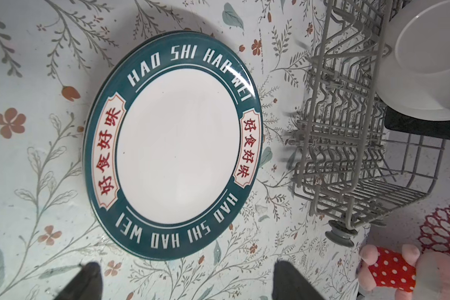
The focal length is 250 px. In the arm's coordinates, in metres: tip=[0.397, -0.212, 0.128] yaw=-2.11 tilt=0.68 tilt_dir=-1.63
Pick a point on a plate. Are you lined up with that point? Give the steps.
Plate: pixel (173, 138)
Going straight down, the gripper lands at: (110, 187)
Error right in the picture ~ 0.057 m
Error up in the picture ~ 0.025 m
Picture right, in the arm's axes = (cos(yaw), sin(yaw)) = (cos(-2.11), sin(-2.11)) = (-0.513, -0.858)
Picture up, in the arm's axes = (-sin(yaw), cos(yaw)) = (0.858, -0.513)
Move = error right * picture right + error up * picture up = 0.057 * (-0.513, -0.858) + 0.025 * (0.858, -0.513) = (-0.008, -0.062) m
New position = tip + move = (0.397, -0.212) + (-0.008, -0.062) = (0.389, -0.274) m
Length of the move = sqrt((-0.008)**2 + (-0.062)**2) = 0.063 m
Lined up (within 0.02 m)? 0.063 >= 0.02, so no
